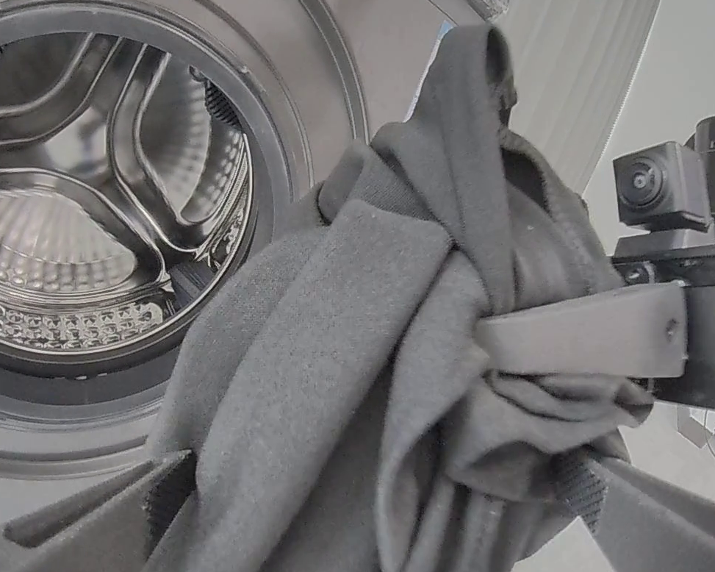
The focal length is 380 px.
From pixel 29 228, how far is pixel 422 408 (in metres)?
0.563

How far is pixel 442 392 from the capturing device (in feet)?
0.224

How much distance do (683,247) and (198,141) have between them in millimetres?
568

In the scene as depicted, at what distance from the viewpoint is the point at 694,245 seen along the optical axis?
0.111 m

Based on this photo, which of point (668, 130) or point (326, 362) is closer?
point (326, 362)

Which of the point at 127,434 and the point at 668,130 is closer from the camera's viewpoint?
the point at 127,434

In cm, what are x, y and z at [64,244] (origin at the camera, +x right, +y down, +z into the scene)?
(-40.3, -5.2, 44.5)

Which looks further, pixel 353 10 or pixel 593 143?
pixel 593 143

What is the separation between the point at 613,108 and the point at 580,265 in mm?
2514

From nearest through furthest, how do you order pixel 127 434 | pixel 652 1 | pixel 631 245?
pixel 631 245
pixel 127 434
pixel 652 1

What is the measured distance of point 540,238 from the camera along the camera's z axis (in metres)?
0.088

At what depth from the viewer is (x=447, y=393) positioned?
2.68 inches

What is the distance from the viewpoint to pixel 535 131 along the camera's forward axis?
53.97 inches

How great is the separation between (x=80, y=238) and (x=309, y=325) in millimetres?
543

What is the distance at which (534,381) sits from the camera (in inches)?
3.18

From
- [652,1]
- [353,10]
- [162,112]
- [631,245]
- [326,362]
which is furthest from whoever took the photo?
[652,1]

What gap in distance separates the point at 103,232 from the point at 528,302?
566 millimetres

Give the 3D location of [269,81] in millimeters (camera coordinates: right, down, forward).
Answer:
(-61, -138, 234)

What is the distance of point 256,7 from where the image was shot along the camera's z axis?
19.9 centimetres

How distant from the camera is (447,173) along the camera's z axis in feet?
0.267

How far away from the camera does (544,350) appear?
7.8 cm

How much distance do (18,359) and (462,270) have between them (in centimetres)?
38.8

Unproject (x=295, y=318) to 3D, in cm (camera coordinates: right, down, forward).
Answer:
(-1.2, 0.6, 7.5)
